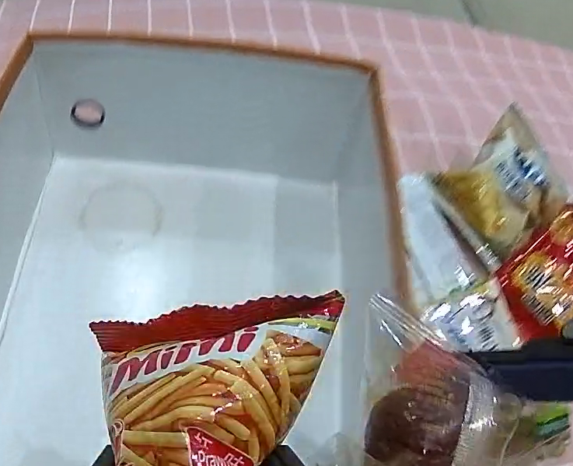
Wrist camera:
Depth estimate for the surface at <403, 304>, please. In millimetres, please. The surface at <403, 304> sits about 243mm away.
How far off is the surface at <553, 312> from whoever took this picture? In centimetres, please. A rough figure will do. It's roughly 37cm from the lens.
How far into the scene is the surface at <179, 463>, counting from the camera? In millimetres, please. Roughly 108mm.
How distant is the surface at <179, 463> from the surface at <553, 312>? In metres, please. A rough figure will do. Straight line: 0.33m.
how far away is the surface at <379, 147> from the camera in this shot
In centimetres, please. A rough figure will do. Around 31cm.
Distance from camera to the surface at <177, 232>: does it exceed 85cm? no
